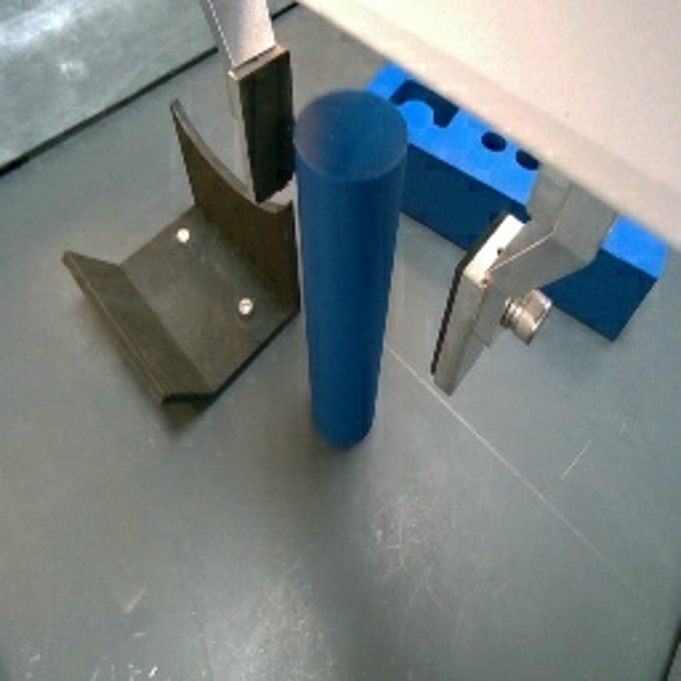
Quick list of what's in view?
A blue cylinder, a dark angled bracket, a blue block with holes, and two metal gripper fingers over a grey surface.
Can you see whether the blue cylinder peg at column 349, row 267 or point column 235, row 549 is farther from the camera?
point column 235, row 549
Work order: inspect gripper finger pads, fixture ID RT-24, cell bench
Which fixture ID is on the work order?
The fixture ID is RT-24.
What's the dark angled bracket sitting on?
It's sitting on the flat grey work surface.
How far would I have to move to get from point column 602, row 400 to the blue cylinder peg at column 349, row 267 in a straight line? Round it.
approx. 21 centimetres
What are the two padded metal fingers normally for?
Gripping and holding parts
